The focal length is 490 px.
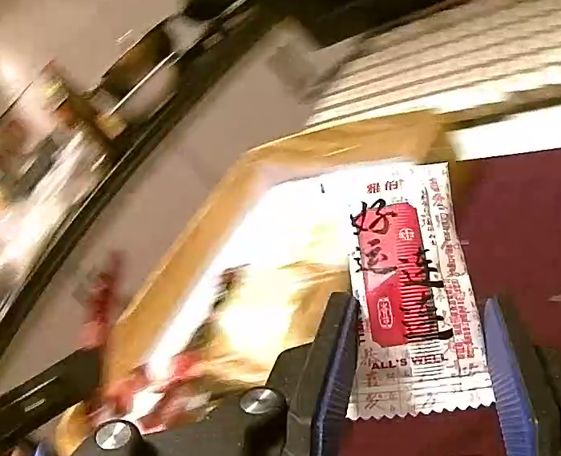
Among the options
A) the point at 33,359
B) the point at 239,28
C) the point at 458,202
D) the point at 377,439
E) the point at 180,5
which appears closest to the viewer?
the point at 377,439

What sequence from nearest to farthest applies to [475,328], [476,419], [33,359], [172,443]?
[172,443] → [475,328] → [476,419] → [33,359]

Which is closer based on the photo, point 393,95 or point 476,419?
point 476,419

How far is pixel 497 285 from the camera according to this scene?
0.676 ft

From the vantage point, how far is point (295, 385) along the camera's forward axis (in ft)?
0.291

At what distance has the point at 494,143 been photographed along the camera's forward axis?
0.896 feet

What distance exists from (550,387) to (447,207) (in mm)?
59

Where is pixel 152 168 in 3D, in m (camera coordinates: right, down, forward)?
(-0.299, -0.128, 1.107)

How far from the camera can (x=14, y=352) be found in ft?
3.098

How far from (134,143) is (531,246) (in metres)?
1.009

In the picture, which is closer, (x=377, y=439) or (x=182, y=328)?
(x=377, y=439)

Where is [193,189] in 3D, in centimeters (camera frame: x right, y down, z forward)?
(-20.9, -8.7, 115.8)

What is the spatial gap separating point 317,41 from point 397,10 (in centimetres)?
11.7

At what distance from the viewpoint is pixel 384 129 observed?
1.062 feet

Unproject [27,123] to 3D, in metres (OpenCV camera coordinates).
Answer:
(-0.809, -0.289, 1.370)

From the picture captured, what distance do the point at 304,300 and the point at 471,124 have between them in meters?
0.169

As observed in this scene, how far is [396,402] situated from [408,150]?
237 millimetres

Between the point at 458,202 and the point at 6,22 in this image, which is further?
the point at 6,22

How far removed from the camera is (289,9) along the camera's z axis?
1.624 ft

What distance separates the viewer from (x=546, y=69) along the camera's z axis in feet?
0.815

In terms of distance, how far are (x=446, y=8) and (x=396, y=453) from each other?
340 millimetres

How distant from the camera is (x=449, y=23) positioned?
0.348 meters

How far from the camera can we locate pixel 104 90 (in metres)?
1.265
